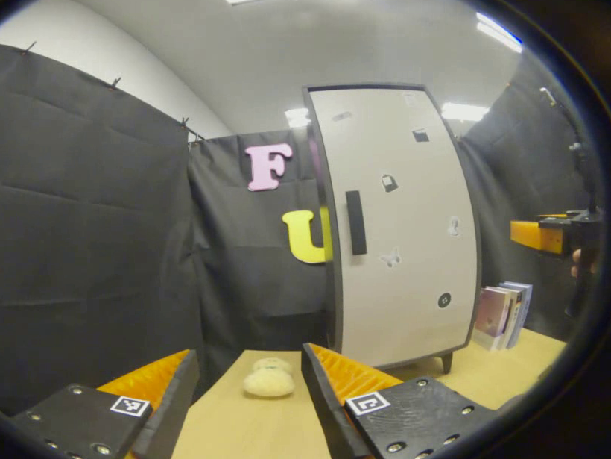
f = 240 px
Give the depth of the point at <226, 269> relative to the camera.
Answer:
95.4 centimeters
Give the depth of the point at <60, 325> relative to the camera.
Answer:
33.8 centimeters
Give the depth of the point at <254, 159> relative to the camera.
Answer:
103.9 centimeters
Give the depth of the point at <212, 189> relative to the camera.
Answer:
98.8 centimeters
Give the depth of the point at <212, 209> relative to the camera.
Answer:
96.4 centimeters
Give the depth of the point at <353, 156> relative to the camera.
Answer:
56.9 centimeters
